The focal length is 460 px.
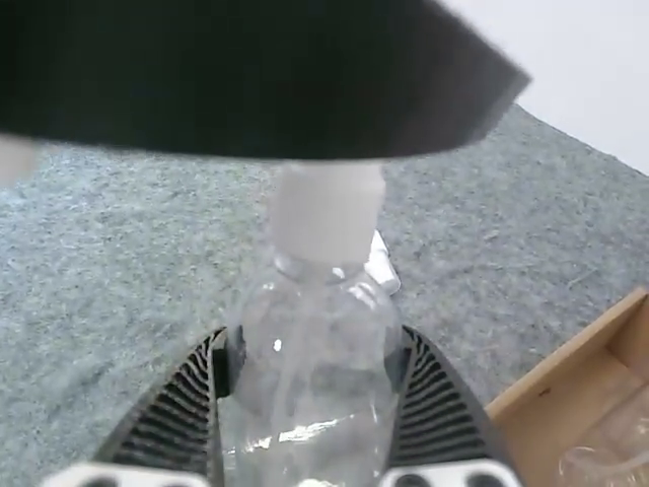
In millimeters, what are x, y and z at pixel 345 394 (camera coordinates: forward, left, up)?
(120, -3, -39)

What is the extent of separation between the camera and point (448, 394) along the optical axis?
0.317 ft

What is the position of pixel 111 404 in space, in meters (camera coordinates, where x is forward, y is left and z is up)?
(0.252, 0.122, -0.088)

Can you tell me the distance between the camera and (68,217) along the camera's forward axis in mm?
340

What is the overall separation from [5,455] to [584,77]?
0.571 metres

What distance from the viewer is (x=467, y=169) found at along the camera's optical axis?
449 millimetres

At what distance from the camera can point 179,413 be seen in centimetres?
9.2

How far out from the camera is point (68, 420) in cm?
24.3

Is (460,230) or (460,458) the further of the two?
(460,230)

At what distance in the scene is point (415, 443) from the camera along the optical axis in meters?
0.085

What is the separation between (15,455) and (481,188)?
0.395m

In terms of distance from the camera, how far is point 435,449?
8.3 centimetres

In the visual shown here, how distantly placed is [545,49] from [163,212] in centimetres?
43.0

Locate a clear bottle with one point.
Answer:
(309,336)

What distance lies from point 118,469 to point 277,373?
0.049m

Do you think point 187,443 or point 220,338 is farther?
point 220,338

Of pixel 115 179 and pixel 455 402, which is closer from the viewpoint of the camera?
pixel 455 402

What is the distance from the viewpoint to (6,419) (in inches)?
9.38
